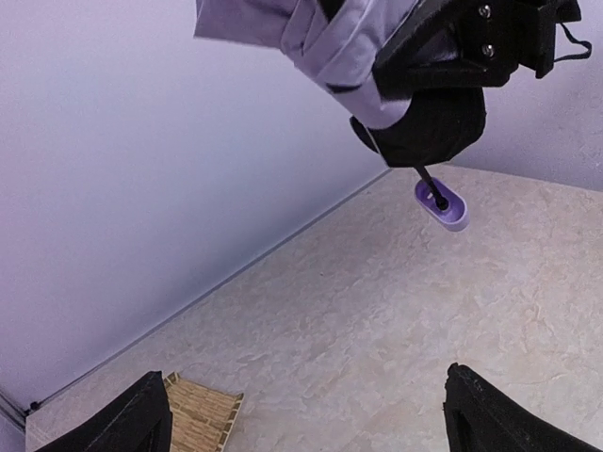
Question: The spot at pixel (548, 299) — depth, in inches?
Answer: 14 inches

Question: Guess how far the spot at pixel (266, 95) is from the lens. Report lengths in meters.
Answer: 0.64 meters

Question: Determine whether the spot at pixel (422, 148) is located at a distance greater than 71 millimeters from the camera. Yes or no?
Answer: yes

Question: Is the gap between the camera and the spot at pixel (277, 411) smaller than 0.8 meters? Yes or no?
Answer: yes

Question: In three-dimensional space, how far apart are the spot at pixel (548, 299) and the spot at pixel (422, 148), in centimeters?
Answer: 35 centimeters

